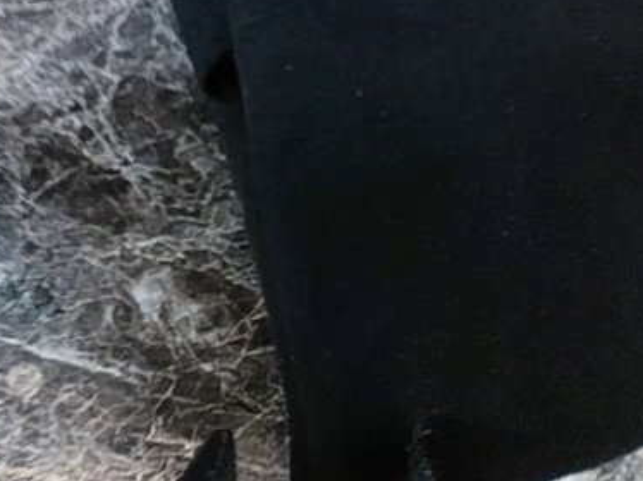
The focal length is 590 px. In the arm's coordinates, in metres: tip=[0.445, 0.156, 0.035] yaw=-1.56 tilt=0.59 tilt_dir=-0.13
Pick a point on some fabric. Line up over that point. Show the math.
Fabric: pixel (532, 73)
Spot straight below the gripper: (317, 436)
Gap right in the picture ~ 0.043 m
Gap up in the picture ~ 0.071 m
Picture right, in the arm's axes = (cos(yaw), sin(yaw)) = (cos(-1.56), sin(-1.56)) = (0.011, -1.000)
Picture up, in the arm's axes = (-sin(yaw), cos(yaw)) = (1.000, 0.011)
Move = gap right * picture right + gap up * picture up = 0.043 * (0.011, -1.000) + 0.071 * (1.000, 0.011) = (0.071, -0.042) m
Goal = tip + move = (0.445, 0.156) + (0.071, -0.042) = (0.516, 0.114) m
Length of the move = sqrt(0.071**2 + (-0.042)**2) = 0.082 m
Lined up before the move (within 0.02 m)? 0.082 >= 0.02, so no
